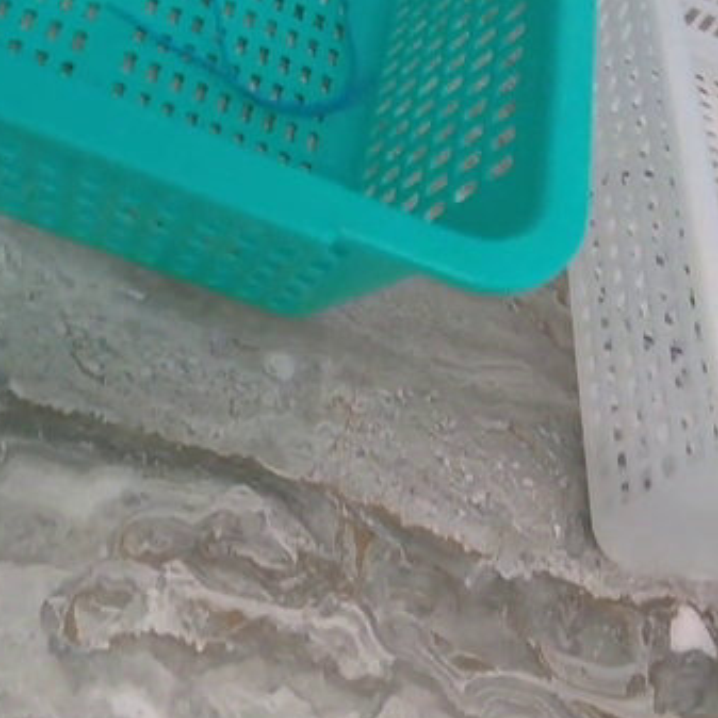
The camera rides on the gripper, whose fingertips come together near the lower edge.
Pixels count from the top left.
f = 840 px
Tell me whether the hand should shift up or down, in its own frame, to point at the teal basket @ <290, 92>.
It's up in the gripper's frame.
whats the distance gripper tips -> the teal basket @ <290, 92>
About 10.7 in from the teal basket @ <290, 92>.
